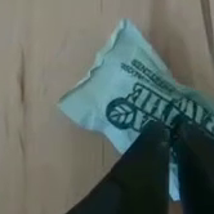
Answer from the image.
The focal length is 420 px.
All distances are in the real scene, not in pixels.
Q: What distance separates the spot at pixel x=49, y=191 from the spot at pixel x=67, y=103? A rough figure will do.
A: I get 1 inch.
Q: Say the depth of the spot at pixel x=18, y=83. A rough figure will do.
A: I'd estimate 5 inches.
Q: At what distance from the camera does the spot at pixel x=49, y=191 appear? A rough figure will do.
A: Depth: 5 inches.
